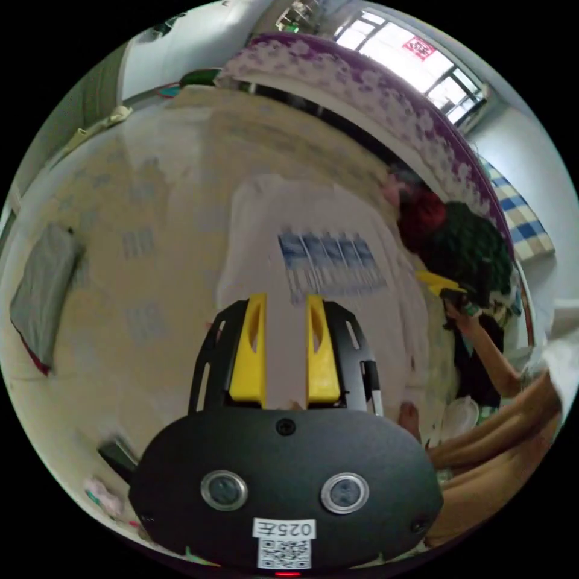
**Question:** The surface at (230, 420) is how far from the camera?
(A) 20.2 centimetres
(B) 9.7 centimetres
(C) 4.6 centimetres
(D) 2.2 centimetres
**Answer:** (C)

**Question:** the surface at (321, 374) or the surface at (355, 416) nearer to camera
(A) the surface at (355, 416)
(B) the surface at (321, 374)
**Answer:** (A)

**Question:** What distance is the surface at (392, 170) from the camera at?
(A) 154.7 centimetres
(B) 77.2 centimetres
(C) 38.6 centimetres
**Answer:** (B)

